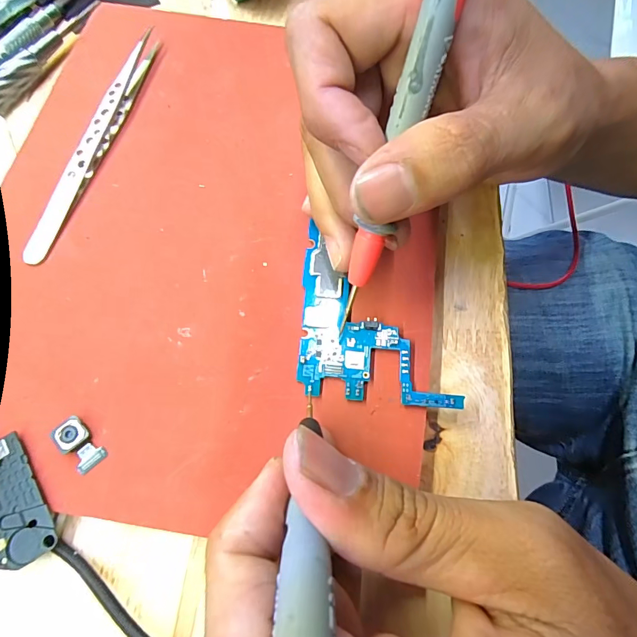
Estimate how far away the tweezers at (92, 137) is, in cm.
18.6
